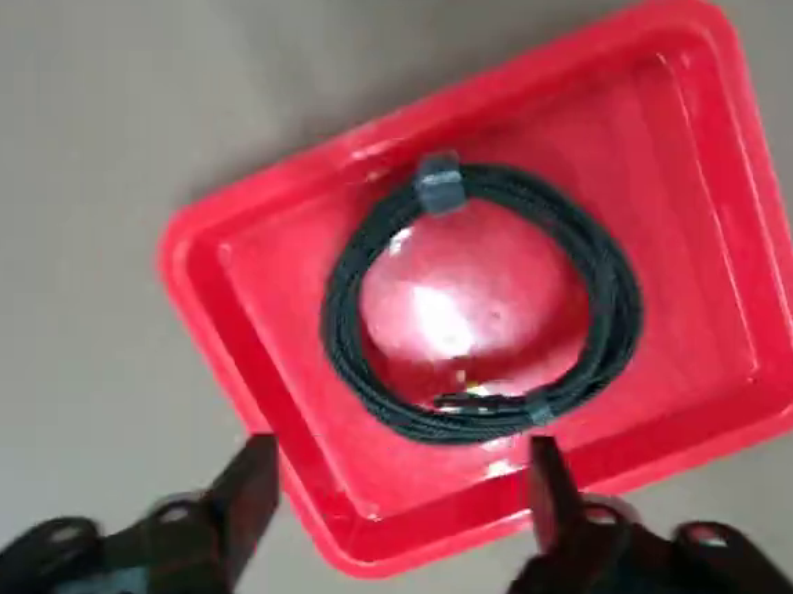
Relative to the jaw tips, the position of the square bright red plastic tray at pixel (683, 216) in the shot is higher.
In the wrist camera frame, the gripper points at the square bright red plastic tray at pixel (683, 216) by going up.
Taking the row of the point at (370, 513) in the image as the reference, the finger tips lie above it.
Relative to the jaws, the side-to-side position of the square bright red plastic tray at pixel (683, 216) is 15 cm right.
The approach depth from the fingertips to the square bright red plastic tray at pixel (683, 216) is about 18 cm.
